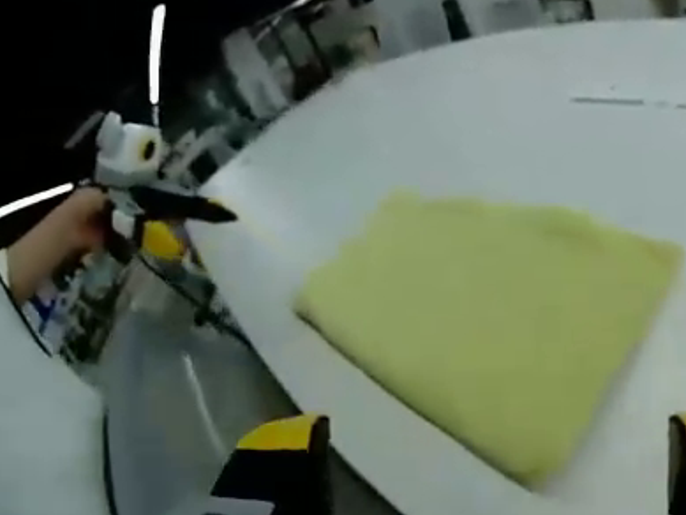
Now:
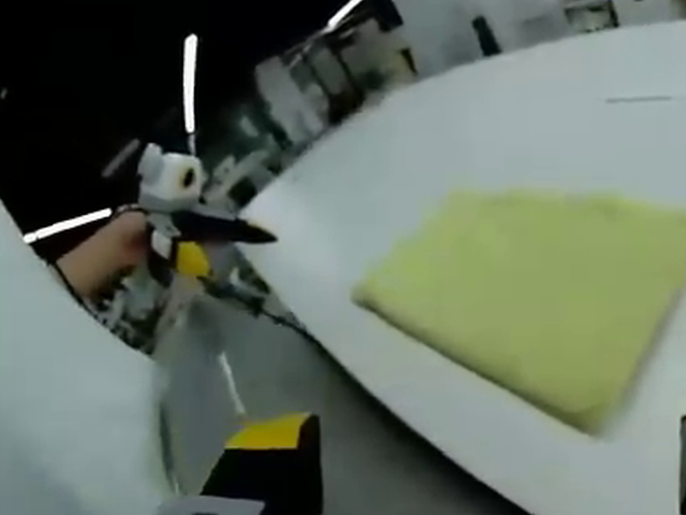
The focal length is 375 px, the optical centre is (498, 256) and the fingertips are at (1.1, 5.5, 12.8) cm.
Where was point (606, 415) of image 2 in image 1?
[556, 474]
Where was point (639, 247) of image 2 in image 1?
[599, 279]
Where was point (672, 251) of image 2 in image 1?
[637, 286]
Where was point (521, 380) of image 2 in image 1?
[462, 426]
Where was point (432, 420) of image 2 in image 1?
[370, 458]
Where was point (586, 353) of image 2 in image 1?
[534, 403]
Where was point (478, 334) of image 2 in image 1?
[418, 366]
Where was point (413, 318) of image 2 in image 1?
[352, 338]
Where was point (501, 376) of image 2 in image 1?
[441, 418]
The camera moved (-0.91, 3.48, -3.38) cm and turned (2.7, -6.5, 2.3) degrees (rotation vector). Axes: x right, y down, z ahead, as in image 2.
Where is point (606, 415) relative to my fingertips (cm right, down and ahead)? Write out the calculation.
In image 1: (556, 474)
Lens distortion: too large to triangulate
Estimated depth ≈ 22.2 cm
Right of the camera ≈ 7.0 cm
Down from the camera ≈ 10.4 cm
From the fingertips = (right, down, depth) - fingertips = (7.0, 10.4, 22.2) - (1.1, 5.5, 12.8) = (5.9, 4.9, 9.4) cm
Between the fingers? no
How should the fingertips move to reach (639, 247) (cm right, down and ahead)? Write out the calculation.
In image 1: (599, 279)
Lens distortion: small
With the camera's turn undone = (599, 279) rotated by (-2.7, 6.5, -2.3) degrees = (648, 293)
Disparity in y = 293 - 247 = 46 px
Pixels from centre = 293 - 256 = 37 px
Depth = (focal length · move down - pixels from centre · move ahead) / disparity = (375 · 3.48 - 37 · (-3.38)) / 46 = (1305 - (-125.06)) / 46 = 1430.06 / 46 = 31.1 cm
Right of the camera ≈ 12.3 cm
Down from the camera ≈ -0.8 cm
From the fingertips = (right, down, depth) - fingertips = (12.3, -0.8, 31.1) - (1.1, 5.5, 12.8) = (11.2, -6.3, 18.3) cm
Between the fingers? no
